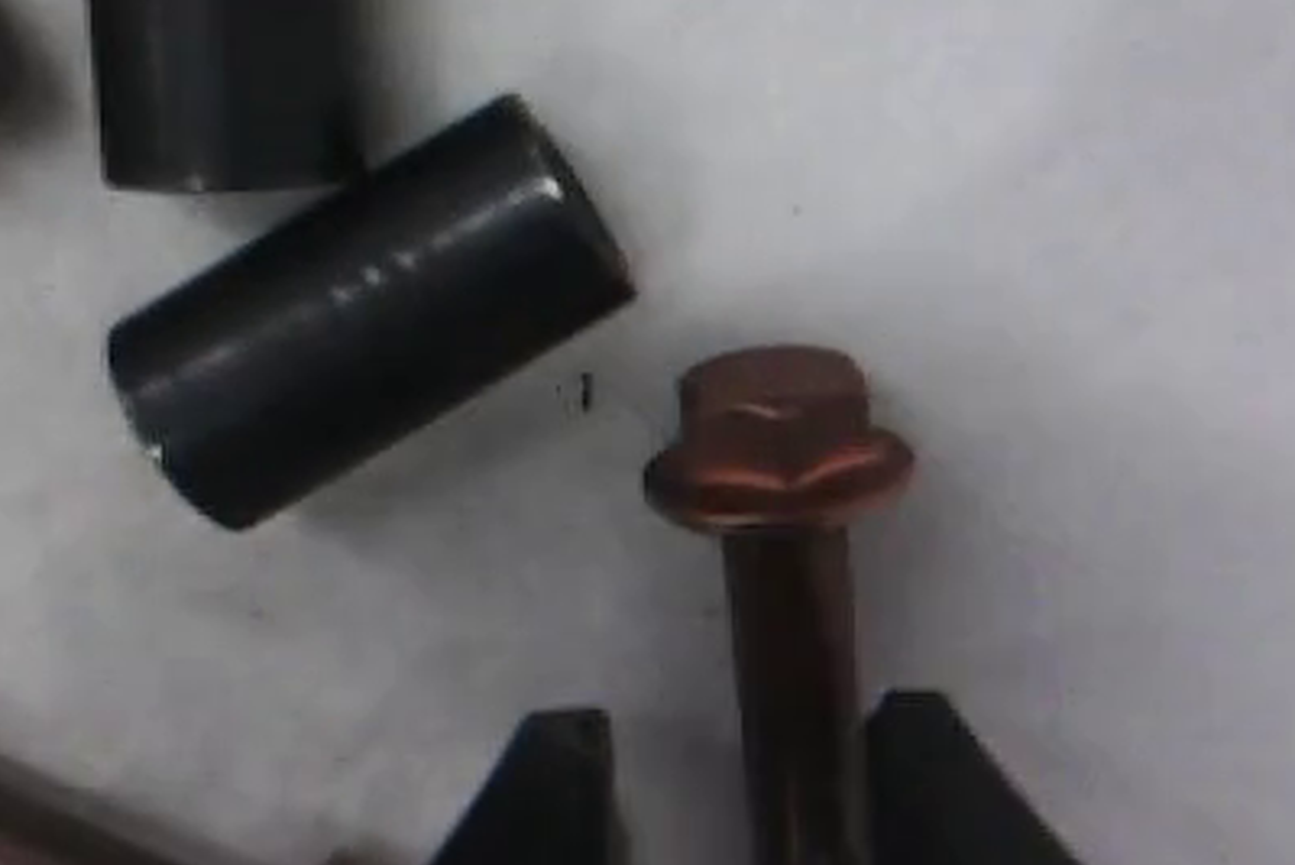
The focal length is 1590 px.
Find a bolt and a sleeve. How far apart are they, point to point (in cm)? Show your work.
Bolt: pixel (785, 471), depth ≈ 11.0 cm
Sleeve: pixel (357, 351), depth ≈ 10.5 cm
Gap across the image ≈ 3.0 cm
Depth gap = 11.0 - 10.5 = 0.5 cm
Straight-line distance = √(gap across the image² + depth gap²) = √(3.0² + 0.5²) = 3.0 cm
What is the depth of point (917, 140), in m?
0.13
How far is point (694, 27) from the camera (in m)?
0.12
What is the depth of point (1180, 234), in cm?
13.1
